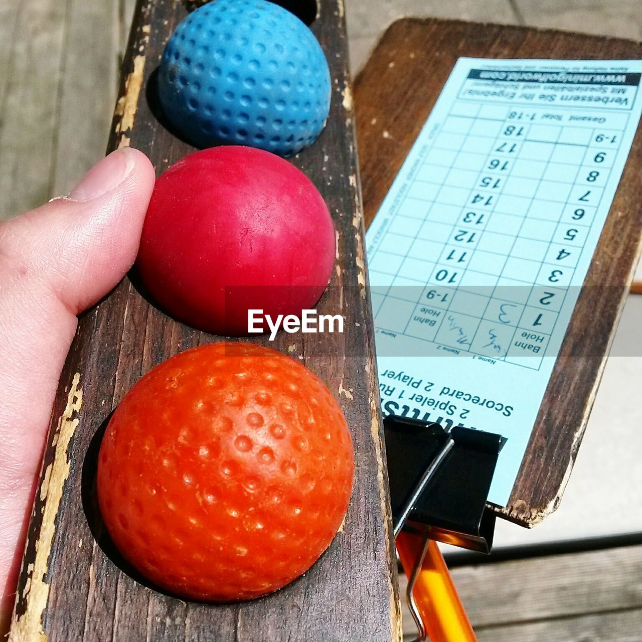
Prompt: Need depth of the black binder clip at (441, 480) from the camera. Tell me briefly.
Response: Maybe 8.4 inches.

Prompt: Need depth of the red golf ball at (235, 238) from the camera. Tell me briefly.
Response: Around 7.7 inches.

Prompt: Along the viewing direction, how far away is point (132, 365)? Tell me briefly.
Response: About 8.0 inches.

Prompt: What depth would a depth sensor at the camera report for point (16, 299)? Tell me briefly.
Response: Depth: 8.4 inches.

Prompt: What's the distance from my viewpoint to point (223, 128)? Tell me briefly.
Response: 8.9 inches from the camera.

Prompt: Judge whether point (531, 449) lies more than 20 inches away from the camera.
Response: No.

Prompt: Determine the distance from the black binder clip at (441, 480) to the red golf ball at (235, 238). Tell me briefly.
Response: Looks like 2.7 inches.

